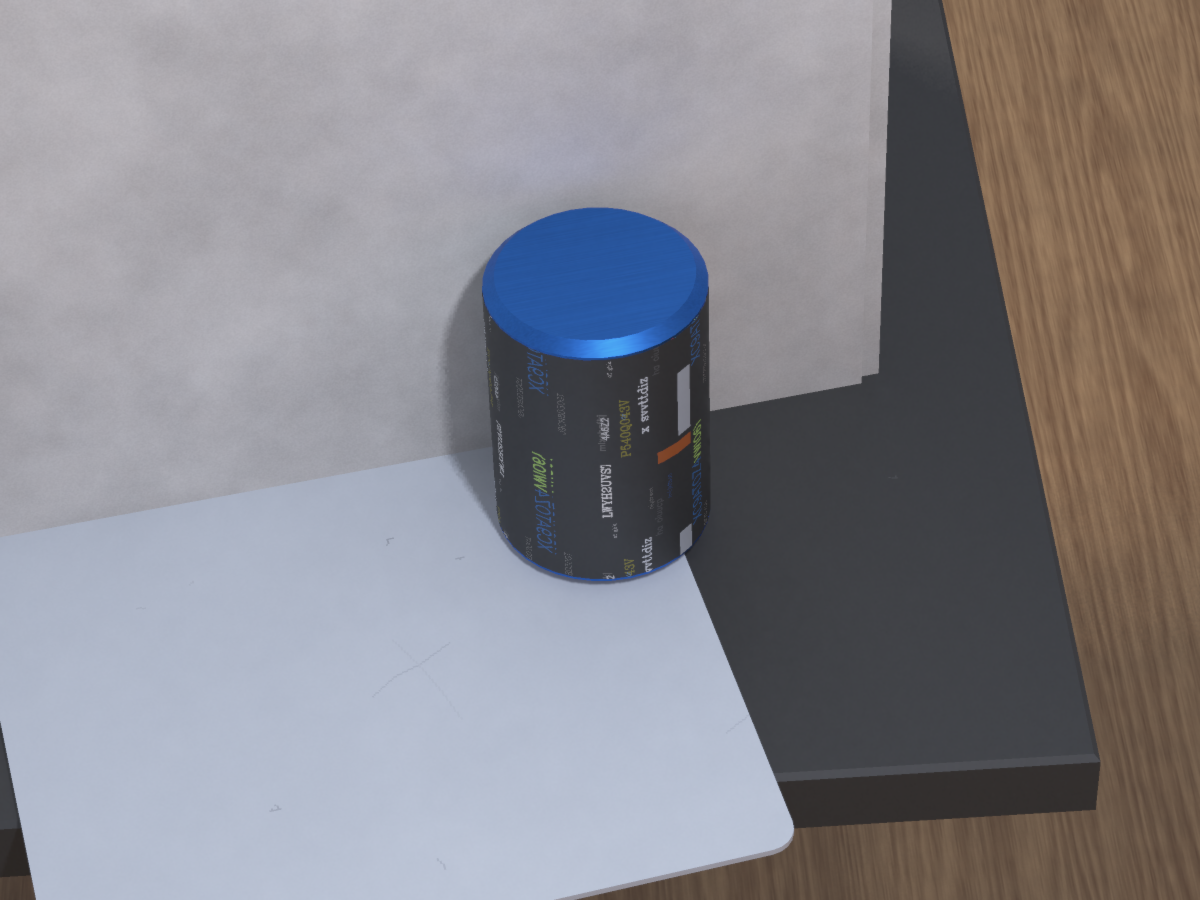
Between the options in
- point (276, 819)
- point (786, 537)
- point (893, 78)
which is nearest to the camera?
point (276, 819)

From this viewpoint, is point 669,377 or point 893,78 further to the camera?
point 893,78

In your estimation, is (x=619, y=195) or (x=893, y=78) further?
(x=893, y=78)

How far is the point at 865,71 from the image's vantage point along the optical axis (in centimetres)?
120.6

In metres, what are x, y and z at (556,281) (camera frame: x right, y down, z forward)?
(-0.014, -0.055, 1.178)

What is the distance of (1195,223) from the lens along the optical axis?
2.67 meters

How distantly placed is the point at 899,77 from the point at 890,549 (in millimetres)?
262

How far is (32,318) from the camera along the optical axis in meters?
1.19

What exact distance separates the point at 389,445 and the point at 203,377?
3.03 inches

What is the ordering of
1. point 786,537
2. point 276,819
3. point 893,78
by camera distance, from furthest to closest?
point 893,78, point 786,537, point 276,819

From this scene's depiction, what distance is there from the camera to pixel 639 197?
4.003ft

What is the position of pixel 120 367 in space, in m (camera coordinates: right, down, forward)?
(-0.161, -0.028, 1.217)

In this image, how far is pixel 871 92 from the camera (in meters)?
1.22

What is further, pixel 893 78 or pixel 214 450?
pixel 893 78

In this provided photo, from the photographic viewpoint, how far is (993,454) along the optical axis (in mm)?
1276

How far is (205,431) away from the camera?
124.5 centimetres

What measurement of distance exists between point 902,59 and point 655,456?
30.9 cm

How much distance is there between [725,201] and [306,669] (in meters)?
0.21

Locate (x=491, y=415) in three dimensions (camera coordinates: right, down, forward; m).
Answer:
(-0.036, -0.012, 1.215)

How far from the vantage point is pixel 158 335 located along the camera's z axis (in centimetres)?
121.1

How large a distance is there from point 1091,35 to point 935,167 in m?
1.48

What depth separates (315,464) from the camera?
1268mm

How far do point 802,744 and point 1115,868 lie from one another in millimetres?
1092
